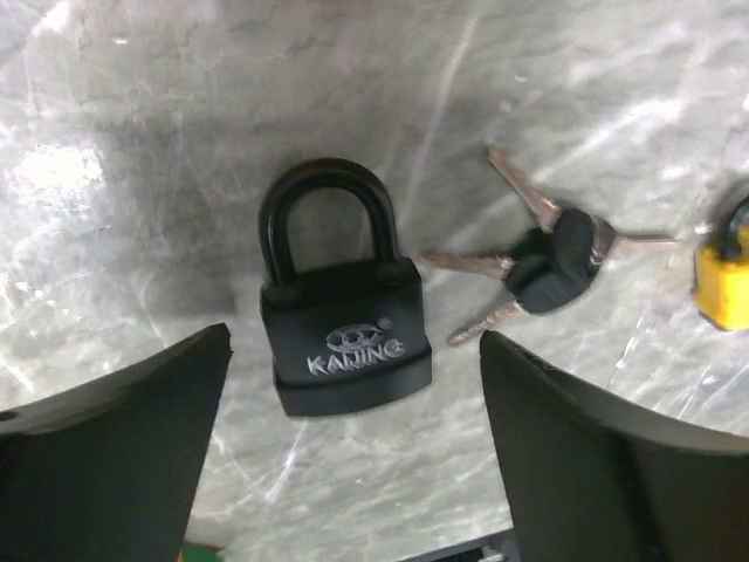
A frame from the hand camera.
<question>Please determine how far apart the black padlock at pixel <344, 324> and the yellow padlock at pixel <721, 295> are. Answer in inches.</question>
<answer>7.1 inches</answer>
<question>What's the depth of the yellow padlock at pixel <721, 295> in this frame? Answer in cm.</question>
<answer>20.7 centimetres</answer>
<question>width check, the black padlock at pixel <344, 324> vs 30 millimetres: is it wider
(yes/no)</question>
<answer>Yes</answer>
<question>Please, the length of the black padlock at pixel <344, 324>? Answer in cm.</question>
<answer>8.6 centimetres</answer>
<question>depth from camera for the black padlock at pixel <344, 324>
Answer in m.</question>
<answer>0.144 metres</answer>
